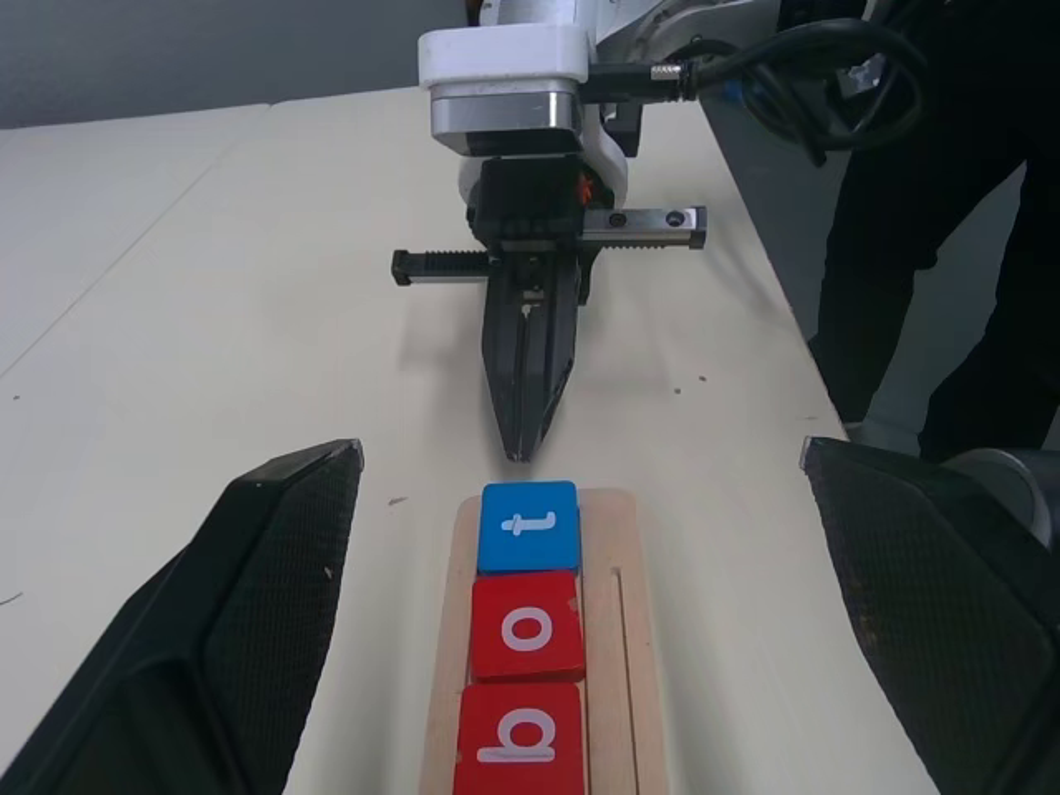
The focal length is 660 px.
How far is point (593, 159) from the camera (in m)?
0.229
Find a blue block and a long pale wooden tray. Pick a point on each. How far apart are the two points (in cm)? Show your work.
Blue block: pixel (527, 525), depth ≈ 20.3 cm
Long pale wooden tray: pixel (620, 691), depth ≈ 17.6 cm
Gap in the image plane ≈ 4.7 cm
Depth gap = 20.3 - 17.6 = 2.7 cm
Total distance = √(gap in the image plane² + depth gap²) = √(4.7² + 2.7²) = 5.4 cm
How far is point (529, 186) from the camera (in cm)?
22.5
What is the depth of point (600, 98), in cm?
18.5
